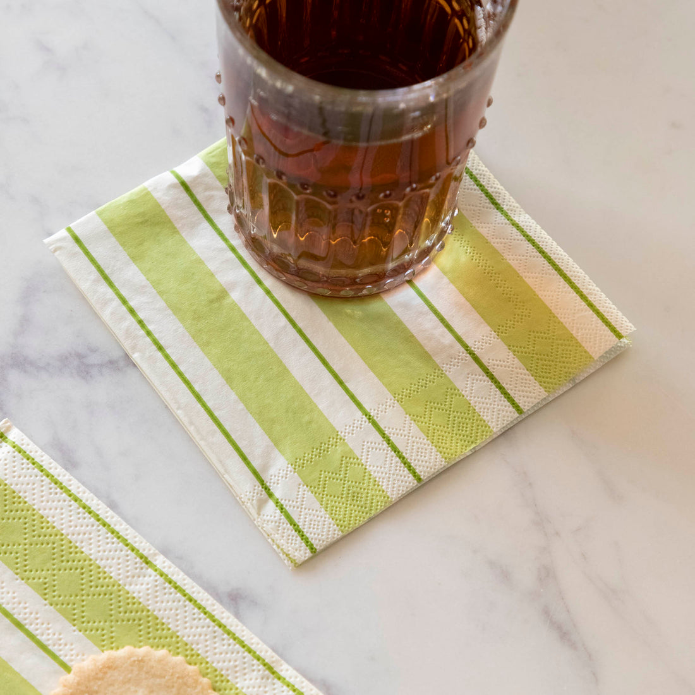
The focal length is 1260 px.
I'm about to grab the green striped napkin at pixel <335, 358>. How wide is it? No need to be exact.

130 mm

In this picture, how far from the camera is the green striped napkin at pixel <335, 358>? No need to be exact.

378 mm

